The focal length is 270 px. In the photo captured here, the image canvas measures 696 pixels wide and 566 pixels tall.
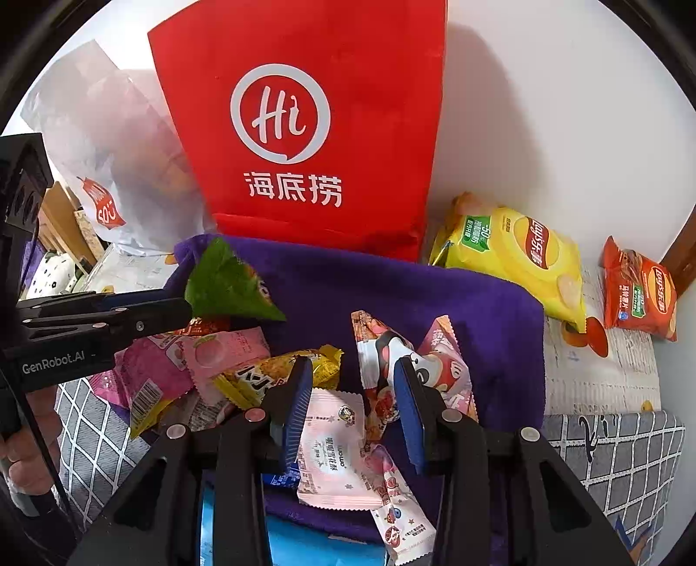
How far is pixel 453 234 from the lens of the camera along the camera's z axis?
231 millimetres

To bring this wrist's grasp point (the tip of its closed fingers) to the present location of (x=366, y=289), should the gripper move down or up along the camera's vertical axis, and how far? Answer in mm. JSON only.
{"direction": "up", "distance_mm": 42}

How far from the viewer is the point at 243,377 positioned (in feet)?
0.50

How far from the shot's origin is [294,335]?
0.723ft

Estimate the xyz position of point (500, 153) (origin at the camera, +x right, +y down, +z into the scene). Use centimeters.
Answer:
(15.9, -15.4, 22.7)

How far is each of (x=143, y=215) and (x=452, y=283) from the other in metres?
0.34

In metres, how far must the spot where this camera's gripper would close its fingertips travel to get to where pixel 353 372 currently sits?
0.07

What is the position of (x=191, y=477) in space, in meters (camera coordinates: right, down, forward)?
(-0.045, 0.051, 0.052)

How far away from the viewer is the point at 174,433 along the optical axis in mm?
60

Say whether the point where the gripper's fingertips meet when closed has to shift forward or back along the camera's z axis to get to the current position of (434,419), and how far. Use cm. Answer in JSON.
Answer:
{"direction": "back", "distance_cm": 5.4}

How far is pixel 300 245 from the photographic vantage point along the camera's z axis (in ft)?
0.79

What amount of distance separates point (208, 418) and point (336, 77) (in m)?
0.24

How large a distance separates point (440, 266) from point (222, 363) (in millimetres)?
200

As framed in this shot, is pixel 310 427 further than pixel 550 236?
No

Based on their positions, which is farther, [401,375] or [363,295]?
[363,295]

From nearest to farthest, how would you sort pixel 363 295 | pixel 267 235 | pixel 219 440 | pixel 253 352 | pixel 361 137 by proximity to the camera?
1. pixel 219 440
2. pixel 361 137
3. pixel 253 352
4. pixel 363 295
5. pixel 267 235

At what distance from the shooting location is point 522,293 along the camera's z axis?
0.642ft

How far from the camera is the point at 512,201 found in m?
0.27

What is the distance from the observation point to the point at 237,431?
0.07 m

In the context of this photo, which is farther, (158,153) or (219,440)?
(158,153)

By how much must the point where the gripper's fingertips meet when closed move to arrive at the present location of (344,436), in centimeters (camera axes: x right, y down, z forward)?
(-0.6, 3.5, -0.4)

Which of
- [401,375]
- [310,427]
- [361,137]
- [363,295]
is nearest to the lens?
[401,375]

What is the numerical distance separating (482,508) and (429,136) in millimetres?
177

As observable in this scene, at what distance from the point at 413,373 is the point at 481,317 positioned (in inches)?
5.28

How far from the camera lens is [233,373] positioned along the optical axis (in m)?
0.15

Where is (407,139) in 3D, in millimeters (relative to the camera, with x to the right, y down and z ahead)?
(34, -99, 147)

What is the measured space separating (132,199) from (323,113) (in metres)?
0.23
